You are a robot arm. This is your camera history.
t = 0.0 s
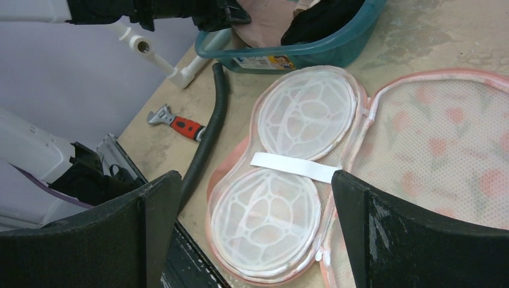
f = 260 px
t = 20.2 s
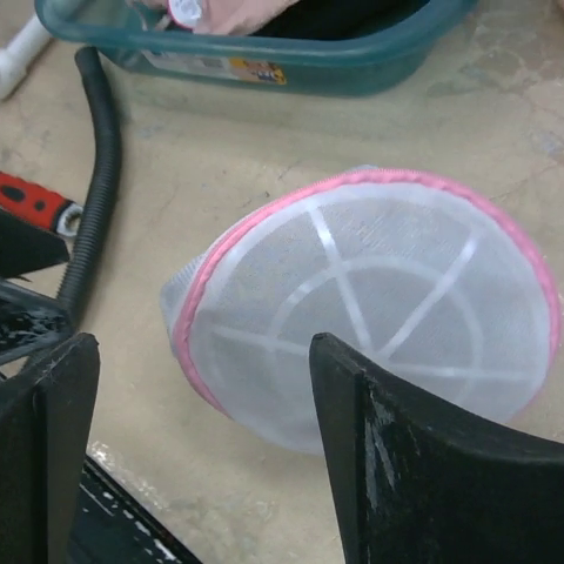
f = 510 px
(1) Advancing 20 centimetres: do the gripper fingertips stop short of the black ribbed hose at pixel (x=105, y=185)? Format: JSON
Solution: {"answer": true}
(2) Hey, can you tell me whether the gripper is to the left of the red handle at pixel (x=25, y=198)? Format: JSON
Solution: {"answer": false}
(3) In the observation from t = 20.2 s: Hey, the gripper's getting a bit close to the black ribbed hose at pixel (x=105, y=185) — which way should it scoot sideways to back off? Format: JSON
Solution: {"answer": "right"}
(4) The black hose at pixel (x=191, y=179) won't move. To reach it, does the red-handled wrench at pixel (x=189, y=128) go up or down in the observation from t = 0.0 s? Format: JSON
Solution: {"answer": "down"}
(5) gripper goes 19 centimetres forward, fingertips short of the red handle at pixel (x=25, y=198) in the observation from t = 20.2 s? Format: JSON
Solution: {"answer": true}
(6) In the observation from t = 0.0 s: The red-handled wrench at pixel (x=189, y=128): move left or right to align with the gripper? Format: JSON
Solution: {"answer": "right"}
